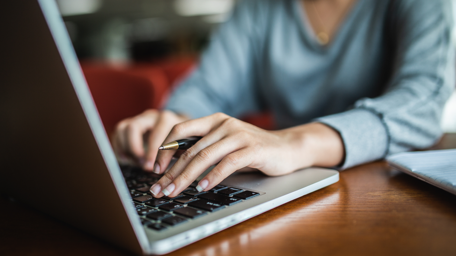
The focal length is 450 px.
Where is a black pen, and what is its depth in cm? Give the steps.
Position in the image: (181, 143)
Opposite edges: (158, 148), (202, 137)
Apparent span = sqrt((202 - 158)^2 + (148 - 137)^2) = 45 px
True span: about 5.0 cm
Depth = focal length * true span / apparent span = 450 * 5.0 / 45 = 50.0 cm
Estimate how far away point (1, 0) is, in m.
0.369
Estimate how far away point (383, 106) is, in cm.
59.5
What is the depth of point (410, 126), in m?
0.611
